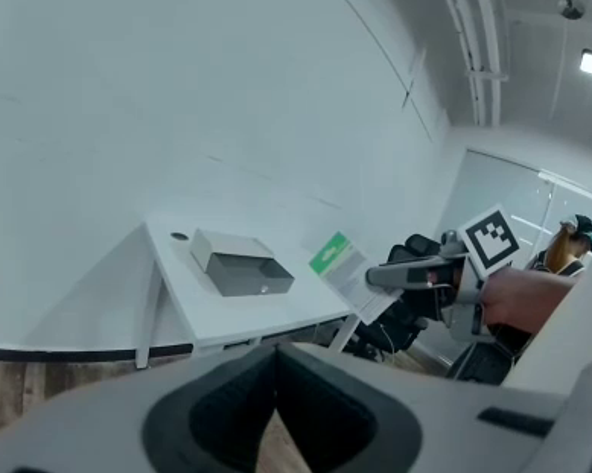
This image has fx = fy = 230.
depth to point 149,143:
0.67 m
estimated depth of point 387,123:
1.49 m
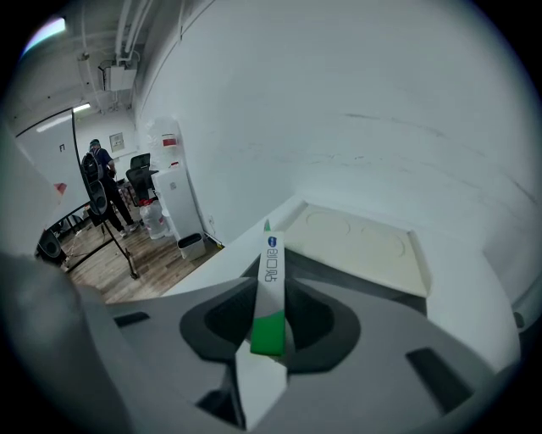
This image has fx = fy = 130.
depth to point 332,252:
0.16 m
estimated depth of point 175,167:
0.96 m
